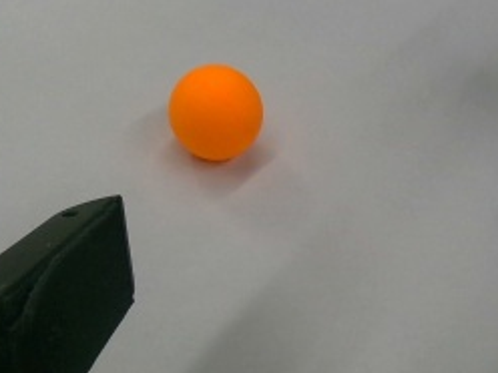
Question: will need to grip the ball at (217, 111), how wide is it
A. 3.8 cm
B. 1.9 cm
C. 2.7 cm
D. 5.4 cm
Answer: A. 3.8 cm

